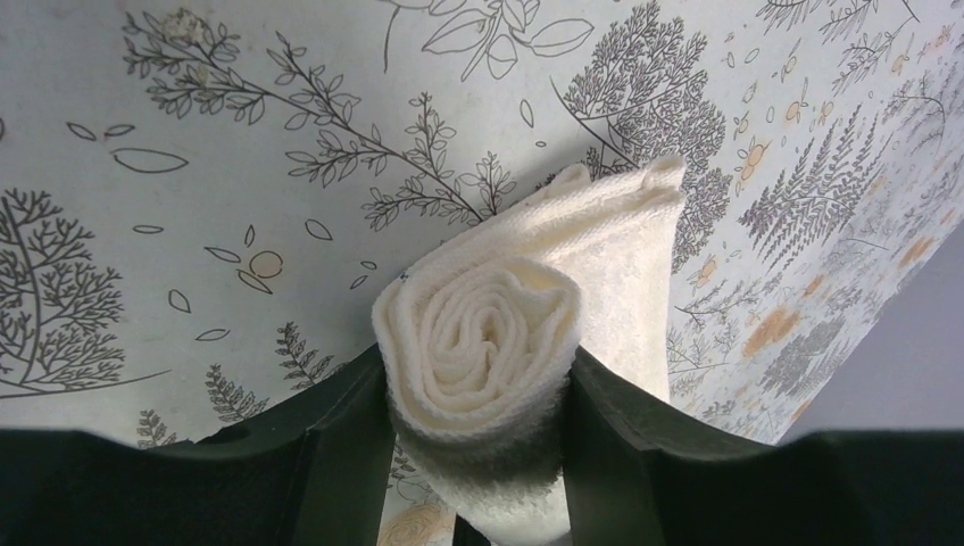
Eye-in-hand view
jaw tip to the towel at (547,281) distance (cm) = 3
